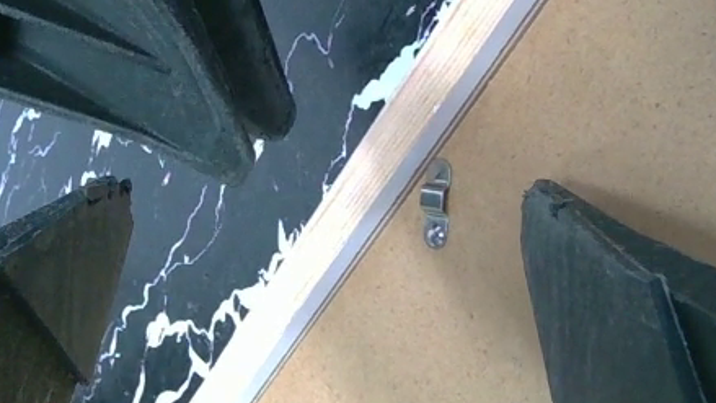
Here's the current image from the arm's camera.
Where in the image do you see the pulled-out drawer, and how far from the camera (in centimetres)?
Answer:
I'd need a view that shows the pulled-out drawer, and this one doesn't.
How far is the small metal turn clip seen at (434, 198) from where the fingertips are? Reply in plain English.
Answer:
The small metal turn clip seen at (434, 198) is located 4.1 cm from the end effector's fingertips.
